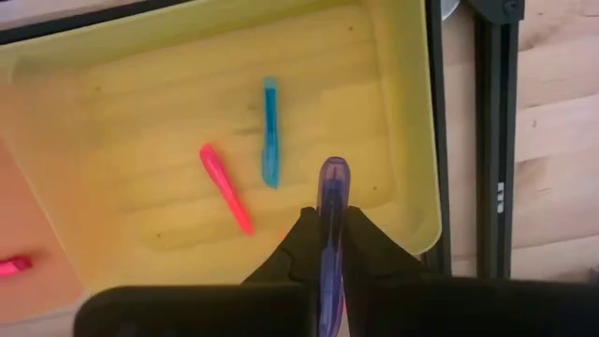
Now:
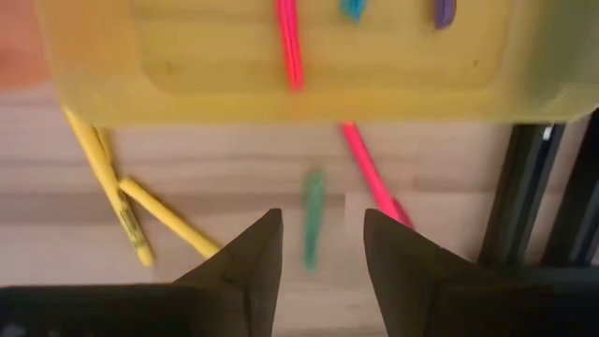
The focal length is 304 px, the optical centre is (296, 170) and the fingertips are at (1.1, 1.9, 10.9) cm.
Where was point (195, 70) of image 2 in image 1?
[176, 235]
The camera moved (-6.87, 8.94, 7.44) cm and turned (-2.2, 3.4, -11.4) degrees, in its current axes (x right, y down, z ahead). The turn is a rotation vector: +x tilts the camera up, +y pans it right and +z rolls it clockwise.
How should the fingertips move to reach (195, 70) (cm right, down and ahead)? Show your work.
Same point in image 1: (176, 235)
Lens distortion: small
With the camera's turn undone = (176, 235) rotated by (2.2, -3.4, 11.4) degrees = (146, 197)
Shift in y = 197 - 70 = 127 px
Pixels from centre = 197 - 170 = 27 px
Depth = (focal length × move down - pixels from centre × move ahead) / shift = (304 × 8.94 - 27 × 7.44) / 127 = (2717.76 - 200.88) / 127 = 2516.88 / 127 = 19.8 cm
Right of the camera = (x - centre x) × depth / focal length = (195 - 296) × 19.8 / 304 = -6.6 cm
Down from the camera = (y - centre y) × depth / focal length = (70 - 170) × 19.8 / 304 = -6.5 cm
From the fingertips = (right, down, depth) - fingertips = (-6.6, -6.5, 19.8) - (1.1, 1.9, 10.9) = (-7.7, -8.4, 8.9) cm
Between the fingers? no
